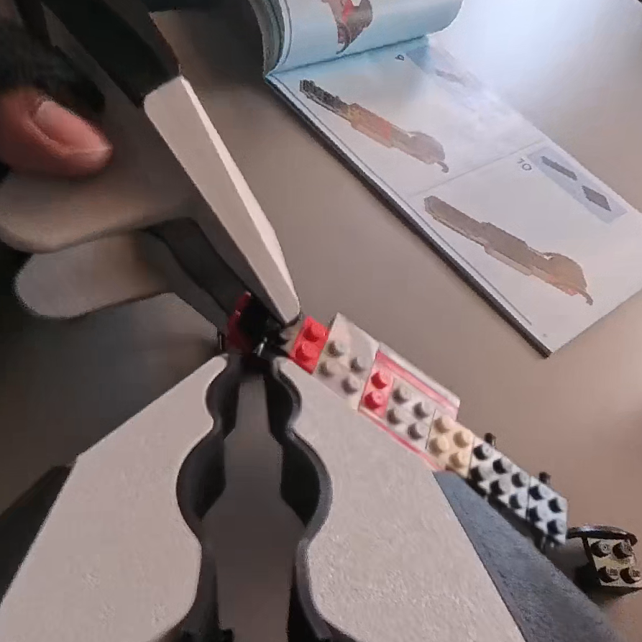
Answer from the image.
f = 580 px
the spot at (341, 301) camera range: 24 cm
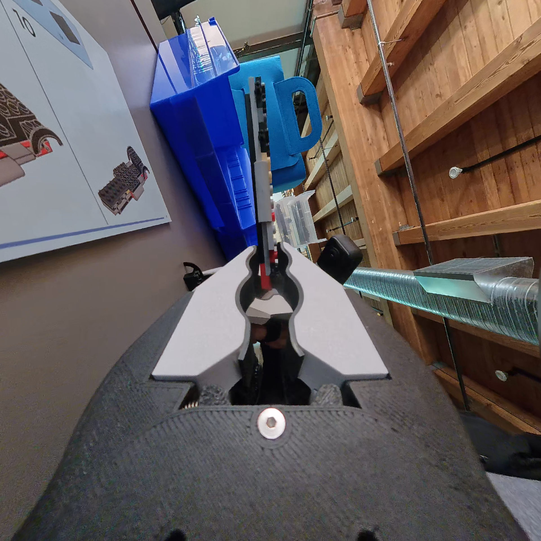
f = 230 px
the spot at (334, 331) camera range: 8 cm
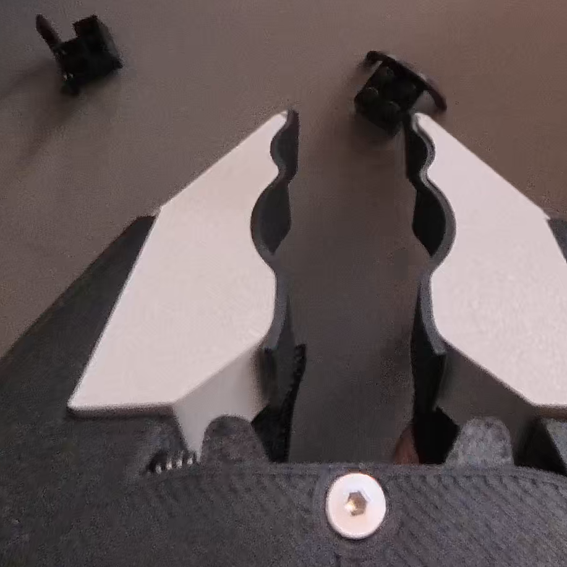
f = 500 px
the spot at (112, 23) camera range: 17 cm
